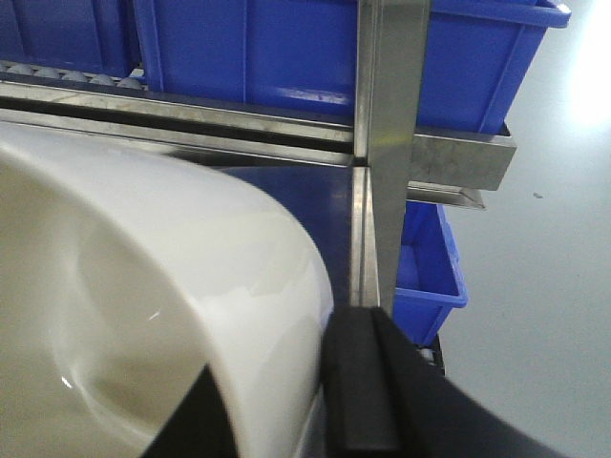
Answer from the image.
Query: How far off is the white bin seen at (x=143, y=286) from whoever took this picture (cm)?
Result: Approximately 16.7 cm.
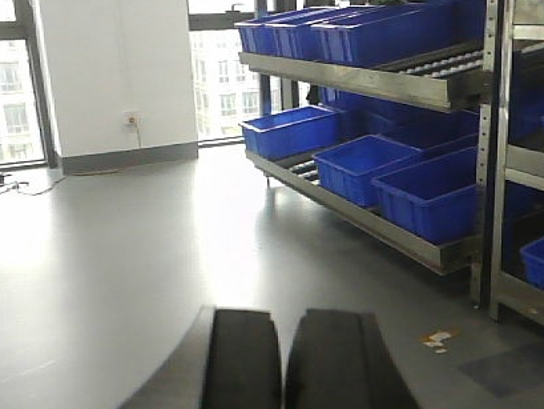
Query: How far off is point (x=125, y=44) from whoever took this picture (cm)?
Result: Approximately 407.2 cm.
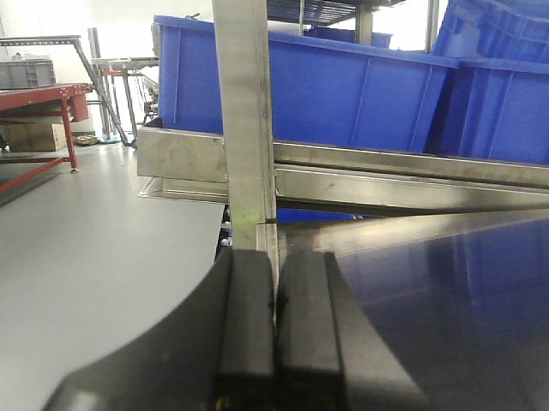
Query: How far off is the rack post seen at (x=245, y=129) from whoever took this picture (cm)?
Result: Approximately 54.9 cm.
